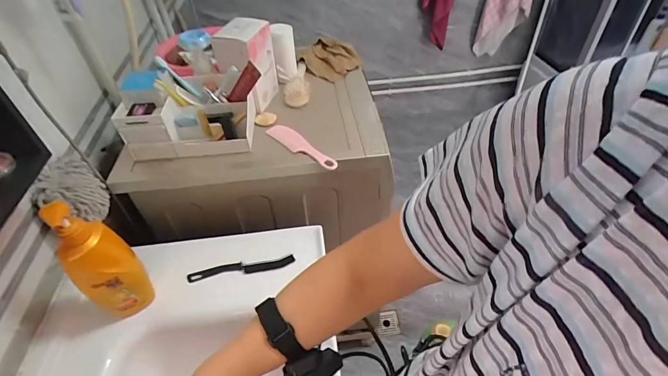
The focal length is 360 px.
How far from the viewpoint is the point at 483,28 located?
1883mm

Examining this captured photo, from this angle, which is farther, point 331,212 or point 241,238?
point 331,212

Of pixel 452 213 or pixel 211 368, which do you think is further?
pixel 211 368

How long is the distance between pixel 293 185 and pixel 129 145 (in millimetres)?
344

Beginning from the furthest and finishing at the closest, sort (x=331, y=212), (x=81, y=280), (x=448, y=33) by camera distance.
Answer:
(x=448, y=33), (x=331, y=212), (x=81, y=280)

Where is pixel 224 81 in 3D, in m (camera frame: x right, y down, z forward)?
(-0.241, -0.233, 0.791)

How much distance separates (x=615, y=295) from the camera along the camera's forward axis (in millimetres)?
170

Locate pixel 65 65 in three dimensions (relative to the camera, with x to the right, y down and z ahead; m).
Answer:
(-0.595, -0.271, 0.796)

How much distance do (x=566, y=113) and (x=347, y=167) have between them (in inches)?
22.41

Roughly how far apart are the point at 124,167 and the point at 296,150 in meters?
0.355

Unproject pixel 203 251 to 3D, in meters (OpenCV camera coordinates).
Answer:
(-0.271, 0.131, 0.747)

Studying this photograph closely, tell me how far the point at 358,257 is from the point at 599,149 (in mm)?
237

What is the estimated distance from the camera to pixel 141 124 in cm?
69.3

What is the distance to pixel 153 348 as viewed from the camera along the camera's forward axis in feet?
2.068

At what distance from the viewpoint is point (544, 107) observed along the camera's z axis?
20.3 cm

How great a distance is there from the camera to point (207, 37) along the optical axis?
75.1 cm

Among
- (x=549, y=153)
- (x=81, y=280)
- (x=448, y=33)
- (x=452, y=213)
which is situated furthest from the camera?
(x=448, y=33)

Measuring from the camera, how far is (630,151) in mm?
171

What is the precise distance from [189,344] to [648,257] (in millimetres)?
698

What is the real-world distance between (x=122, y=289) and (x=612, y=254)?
2.184 ft

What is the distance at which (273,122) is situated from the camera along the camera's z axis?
839 millimetres

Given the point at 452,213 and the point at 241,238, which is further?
the point at 241,238

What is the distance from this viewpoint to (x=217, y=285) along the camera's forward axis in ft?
2.288
